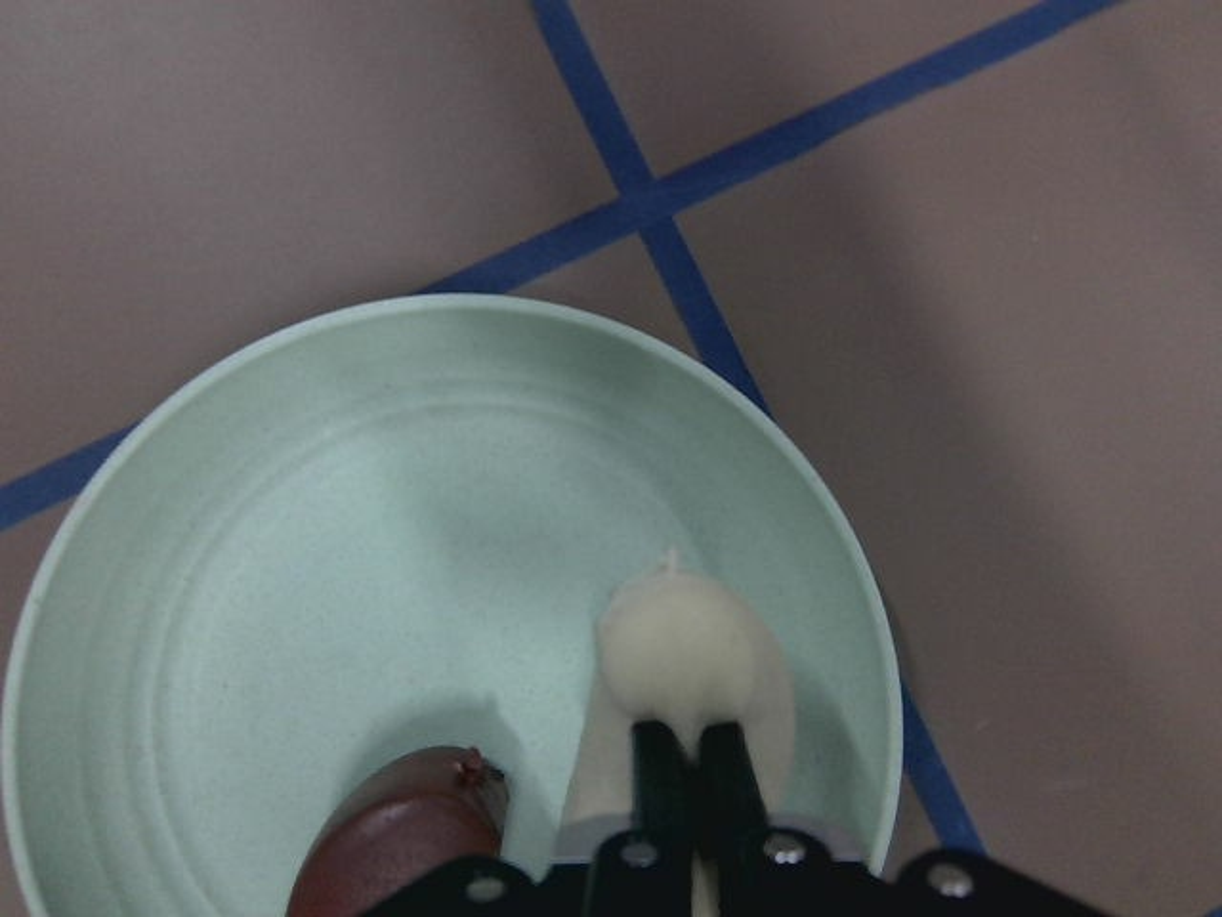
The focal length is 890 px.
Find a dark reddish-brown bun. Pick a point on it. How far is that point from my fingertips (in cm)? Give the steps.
Where the fingertips would meet: pixel (684, 779), depth ≈ 16.0 cm
Dark reddish-brown bun: pixel (430, 810), depth ≈ 18.6 cm
Forward = object depth − fingertip depth = 18.6 − 16.0 = 2.6 cm
Right of the fingertips ≈ -5.1 cm
Down from the fingertips ≈ 1.6 cm
Total distance = √(forward² + right² + down²) = √(2.6² + (-5.1)² + 1.6²) = 5.9 cm
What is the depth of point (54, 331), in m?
0.218
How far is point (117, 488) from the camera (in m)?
0.194
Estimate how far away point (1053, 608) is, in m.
0.237
